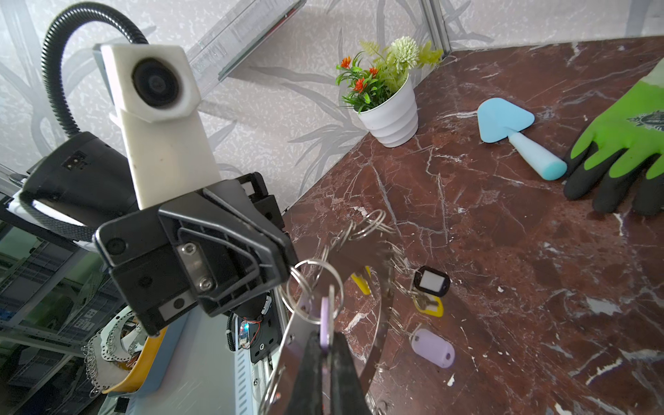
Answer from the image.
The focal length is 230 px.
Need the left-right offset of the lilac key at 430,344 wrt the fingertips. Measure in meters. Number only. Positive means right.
0.133
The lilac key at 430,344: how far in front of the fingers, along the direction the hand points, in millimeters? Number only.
122
